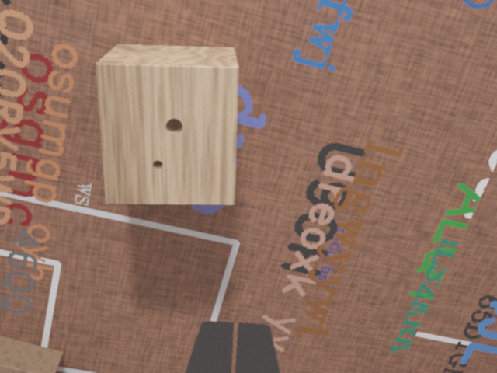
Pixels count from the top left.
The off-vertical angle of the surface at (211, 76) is 90 deg.
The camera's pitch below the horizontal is 67 deg.
